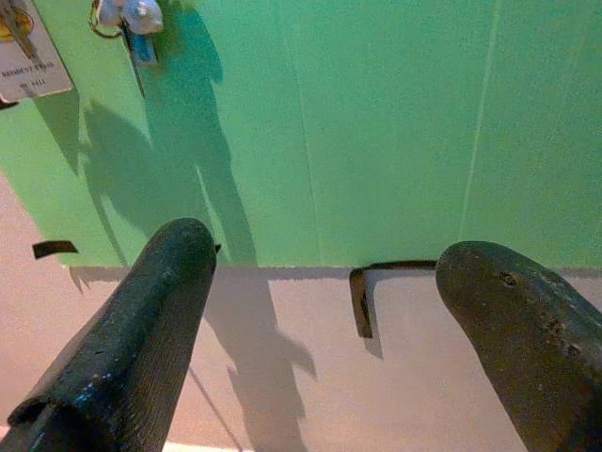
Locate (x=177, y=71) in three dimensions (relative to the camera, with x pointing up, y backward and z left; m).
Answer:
(0.107, -0.271, 0.087)

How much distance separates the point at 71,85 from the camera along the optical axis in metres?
0.29

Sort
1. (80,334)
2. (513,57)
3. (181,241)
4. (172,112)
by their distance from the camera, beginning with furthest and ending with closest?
1. (172,112)
2. (513,57)
3. (181,241)
4. (80,334)

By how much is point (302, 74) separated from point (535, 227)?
21.1 cm

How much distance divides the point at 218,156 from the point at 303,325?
21.5 cm

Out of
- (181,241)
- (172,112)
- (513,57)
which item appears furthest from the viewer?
(172,112)

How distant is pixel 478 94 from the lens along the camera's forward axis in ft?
0.81

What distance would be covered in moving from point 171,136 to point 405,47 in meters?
0.18

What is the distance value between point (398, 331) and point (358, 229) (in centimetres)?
14.3

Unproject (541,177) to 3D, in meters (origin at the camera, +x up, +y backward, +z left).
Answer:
(0.033, -0.272, -0.171)

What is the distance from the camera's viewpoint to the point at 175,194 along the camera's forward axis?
33.7 centimetres

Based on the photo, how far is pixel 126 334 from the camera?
0.06m

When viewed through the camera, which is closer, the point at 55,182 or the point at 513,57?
the point at 513,57

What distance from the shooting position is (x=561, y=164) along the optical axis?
0.26 m

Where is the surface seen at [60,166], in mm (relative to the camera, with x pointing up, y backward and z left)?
(51, -340, 212)

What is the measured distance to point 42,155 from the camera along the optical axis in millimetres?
336

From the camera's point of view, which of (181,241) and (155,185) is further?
(155,185)

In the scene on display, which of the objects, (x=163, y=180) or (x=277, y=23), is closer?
(x=277, y=23)

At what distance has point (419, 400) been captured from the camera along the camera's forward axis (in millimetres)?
473

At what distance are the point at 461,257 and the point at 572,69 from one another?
0.21m

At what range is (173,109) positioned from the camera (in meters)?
0.29

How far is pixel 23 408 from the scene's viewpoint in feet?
0.20

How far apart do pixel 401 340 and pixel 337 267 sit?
12.0cm
